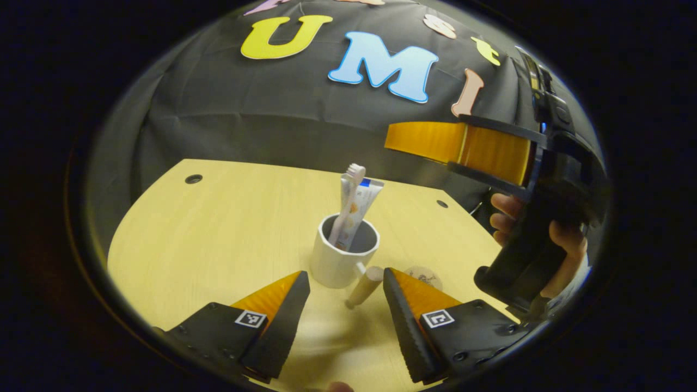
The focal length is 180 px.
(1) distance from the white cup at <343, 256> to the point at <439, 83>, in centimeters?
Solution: My estimate is 80.8 centimeters.
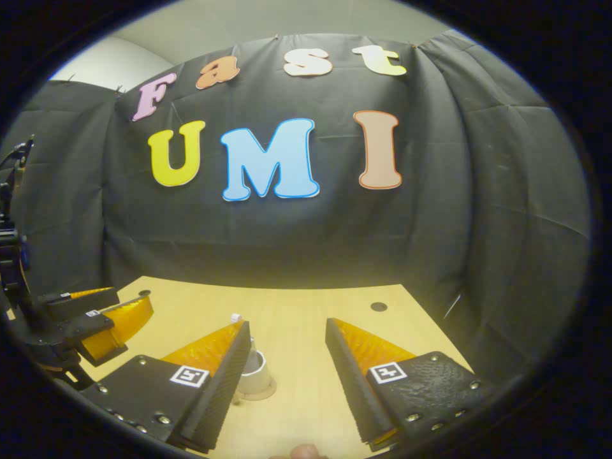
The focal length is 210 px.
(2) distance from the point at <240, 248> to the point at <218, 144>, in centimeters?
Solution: My estimate is 47.7 centimeters.
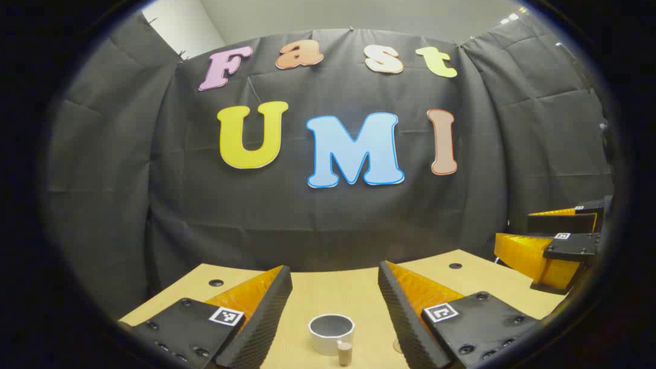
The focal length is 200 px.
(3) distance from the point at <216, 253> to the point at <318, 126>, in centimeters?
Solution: My estimate is 79.8 centimeters.
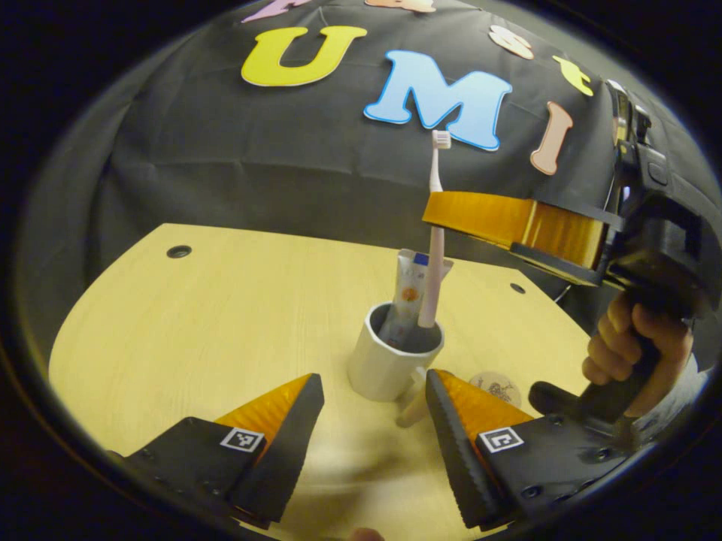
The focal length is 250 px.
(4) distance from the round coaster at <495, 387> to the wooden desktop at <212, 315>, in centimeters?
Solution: My estimate is 45.7 centimeters.
